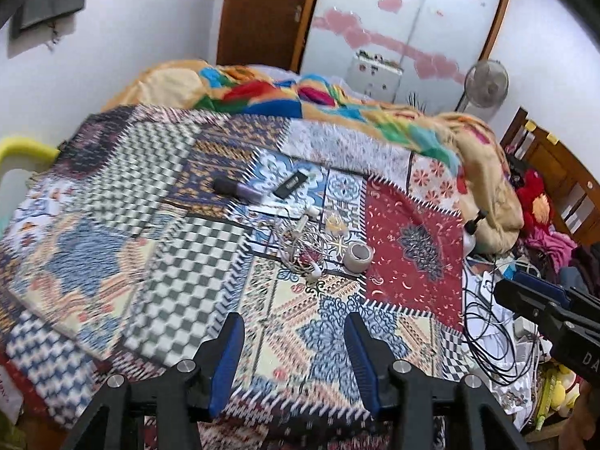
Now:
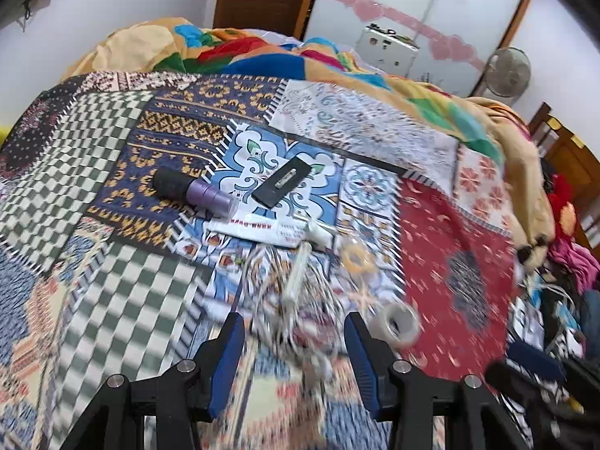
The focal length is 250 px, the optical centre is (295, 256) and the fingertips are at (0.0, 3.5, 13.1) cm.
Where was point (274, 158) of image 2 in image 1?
[284, 172]
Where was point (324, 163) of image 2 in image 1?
[315, 174]
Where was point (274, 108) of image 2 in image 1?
[282, 139]
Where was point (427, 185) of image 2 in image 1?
[385, 183]
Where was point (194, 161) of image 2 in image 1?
[235, 173]
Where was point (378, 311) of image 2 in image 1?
[348, 250]
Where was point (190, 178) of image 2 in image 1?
[237, 182]
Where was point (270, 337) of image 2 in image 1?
[287, 260]
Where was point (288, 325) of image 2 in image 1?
[296, 255]
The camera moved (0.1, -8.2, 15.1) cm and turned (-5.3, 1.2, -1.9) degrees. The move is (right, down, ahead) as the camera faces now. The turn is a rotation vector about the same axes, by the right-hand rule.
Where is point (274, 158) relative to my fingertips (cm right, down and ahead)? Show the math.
Match in image 1: (284, 172)
Lens distortion: too large to triangulate
Depth: about 25.6 cm
Right of the camera: about -2.3 cm
Down from the camera: about -10.6 cm
Offset = (right, down, depth) - fingertips = (-2.3, -10.6, 25.6) - (0.0, 3.5, 13.1) = (-2.3, -14.1, 12.5) cm
Between the fingers? no
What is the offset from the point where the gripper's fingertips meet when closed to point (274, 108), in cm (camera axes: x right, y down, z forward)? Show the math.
Match in image 1: (282, 139)
Lens distortion: too large to triangulate
Depth: about 26.7 cm
Right of the camera: about -2.6 cm
Down from the camera: about -18.2 cm
Offset = (right, down, depth) - fingertips = (-2.6, -18.2, 26.7) - (0.0, 3.5, 13.1) = (-2.6, -21.7, 13.6) cm
Between the fingers? no
